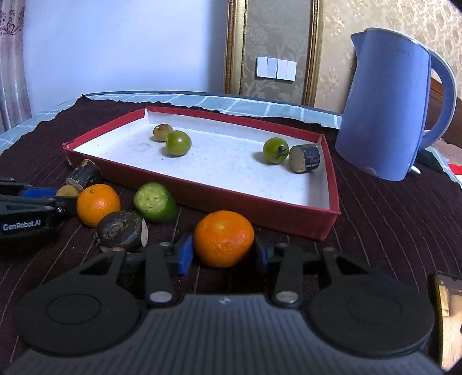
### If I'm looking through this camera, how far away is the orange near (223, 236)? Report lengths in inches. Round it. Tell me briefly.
The distance between the lens and the orange near (223, 236) is 5 inches.

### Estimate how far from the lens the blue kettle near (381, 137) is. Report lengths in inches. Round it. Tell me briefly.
In camera coordinates, the blue kettle near (381, 137) has a depth of 10 inches.

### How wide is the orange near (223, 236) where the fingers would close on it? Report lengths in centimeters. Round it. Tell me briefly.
Edge to edge, the orange near (223, 236) spans 4 centimeters.

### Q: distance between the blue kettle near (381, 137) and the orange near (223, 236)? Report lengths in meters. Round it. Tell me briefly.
The distance of the blue kettle near (381, 137) from the orange near (223, 236) is about 0.28 meters.

